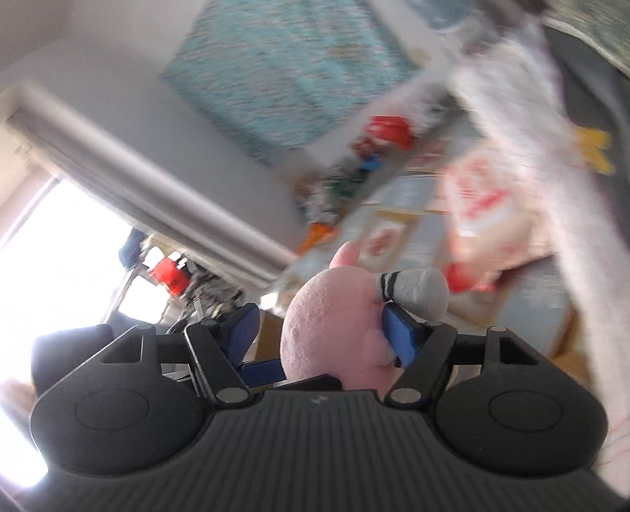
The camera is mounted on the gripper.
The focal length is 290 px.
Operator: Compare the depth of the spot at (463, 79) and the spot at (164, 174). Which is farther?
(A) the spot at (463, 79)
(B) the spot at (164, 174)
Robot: (B) the spot at (164, 174)
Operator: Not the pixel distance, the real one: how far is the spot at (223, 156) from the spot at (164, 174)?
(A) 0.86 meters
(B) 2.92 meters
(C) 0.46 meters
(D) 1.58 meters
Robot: (C) 0.46 meters
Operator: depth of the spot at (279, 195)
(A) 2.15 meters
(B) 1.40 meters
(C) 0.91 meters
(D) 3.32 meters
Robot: (A) 2.15 meters
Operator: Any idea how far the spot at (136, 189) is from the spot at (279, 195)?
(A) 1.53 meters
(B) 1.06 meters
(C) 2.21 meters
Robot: (B) 1.06 meters
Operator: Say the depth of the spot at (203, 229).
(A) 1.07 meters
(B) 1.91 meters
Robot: (B) 1.91 meters
